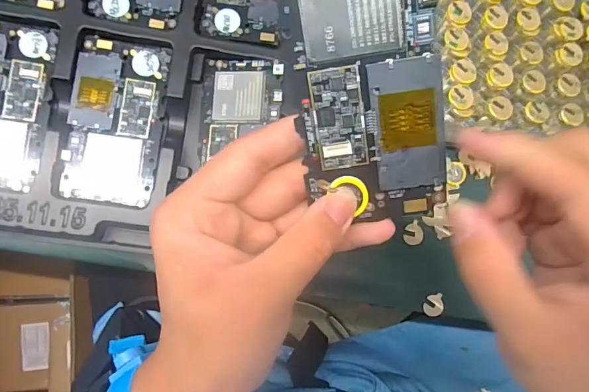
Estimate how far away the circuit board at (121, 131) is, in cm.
32.9
